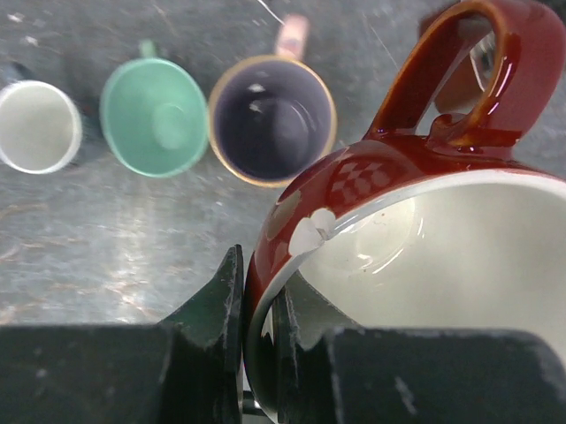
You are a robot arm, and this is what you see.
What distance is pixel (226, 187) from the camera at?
37.4 centimetres
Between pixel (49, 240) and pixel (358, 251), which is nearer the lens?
pixel (358, 251)
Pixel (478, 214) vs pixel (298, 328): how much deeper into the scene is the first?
6.7 centimetres
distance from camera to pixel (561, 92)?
38.3 centimetres
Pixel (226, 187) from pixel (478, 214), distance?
26.7 centimetres
